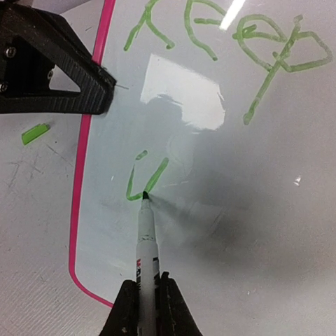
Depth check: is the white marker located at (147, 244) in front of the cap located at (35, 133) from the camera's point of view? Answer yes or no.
yes
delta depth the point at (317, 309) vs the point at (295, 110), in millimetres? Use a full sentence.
The difference in camera distance, the point at (317, 309) minus the point at (295, 110), is 33 mm.
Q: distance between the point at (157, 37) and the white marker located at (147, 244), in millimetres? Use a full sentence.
The distance of the point at (157, 37) from the white marker located at (147, 244) is about 96 mm.
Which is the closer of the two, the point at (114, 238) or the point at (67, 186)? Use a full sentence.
Of the point at (114, 238) and the point at (67, 186), the camera is closer to the point at (114, 238).
